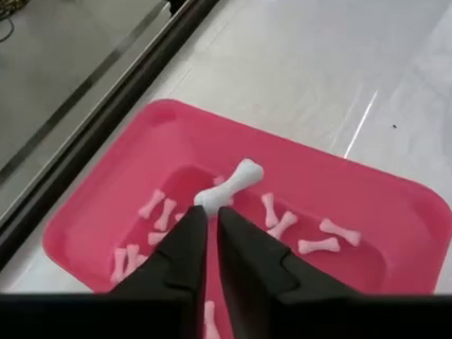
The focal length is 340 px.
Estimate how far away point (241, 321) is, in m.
0.08
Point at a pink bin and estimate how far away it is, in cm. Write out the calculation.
Pixel: (390, 237)
Endpoints: (71, 195), (441, 197)
Size in the image = √((441 − 71)² + (197 − 195)²) = 370 px
Actual size ≈ 19.4 cm
Distance = focal length × actual size / size in the image = 340 × 19.4 / 370 = 17.8 cm
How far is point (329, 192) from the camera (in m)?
0.20
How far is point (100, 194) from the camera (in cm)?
22.3
